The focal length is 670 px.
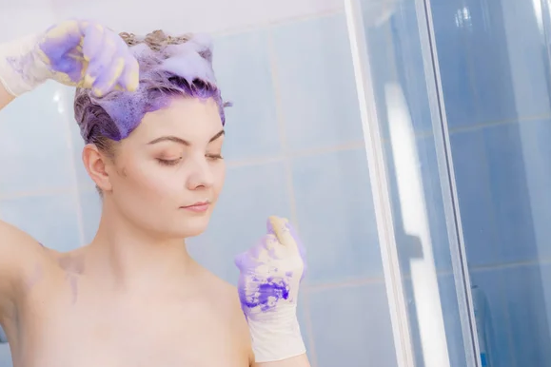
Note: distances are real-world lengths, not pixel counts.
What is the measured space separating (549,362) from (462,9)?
1.89 ft

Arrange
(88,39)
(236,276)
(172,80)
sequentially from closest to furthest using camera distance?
(88,39) → (172,80) → (236,276)

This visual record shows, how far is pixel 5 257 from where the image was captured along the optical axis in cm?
102

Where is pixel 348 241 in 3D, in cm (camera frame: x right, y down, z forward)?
(14, 11, 129)

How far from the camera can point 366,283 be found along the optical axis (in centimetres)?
129

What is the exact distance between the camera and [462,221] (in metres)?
1.03

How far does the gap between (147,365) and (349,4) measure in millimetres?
718

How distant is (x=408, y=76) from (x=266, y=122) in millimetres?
335

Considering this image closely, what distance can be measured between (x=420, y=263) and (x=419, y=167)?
0.16 meters

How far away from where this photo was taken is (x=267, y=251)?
1.06 meters

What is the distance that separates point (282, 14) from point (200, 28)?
0.16 m

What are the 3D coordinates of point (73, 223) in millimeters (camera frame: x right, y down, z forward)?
(-397, 80, 1319)

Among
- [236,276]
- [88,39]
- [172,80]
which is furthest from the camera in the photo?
[236,276]

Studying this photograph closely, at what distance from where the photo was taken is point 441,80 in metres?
1.03

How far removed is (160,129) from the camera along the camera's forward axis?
40.4 inches

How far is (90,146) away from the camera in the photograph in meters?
1.07

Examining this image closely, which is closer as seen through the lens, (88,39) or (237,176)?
(88,39)

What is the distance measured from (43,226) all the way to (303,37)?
2.07 feet

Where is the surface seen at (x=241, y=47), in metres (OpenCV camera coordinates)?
(-0.07, -0.27, 1.31)

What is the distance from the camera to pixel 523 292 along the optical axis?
1049mm

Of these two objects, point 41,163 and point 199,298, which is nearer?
point 199,298

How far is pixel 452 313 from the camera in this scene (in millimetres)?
1008
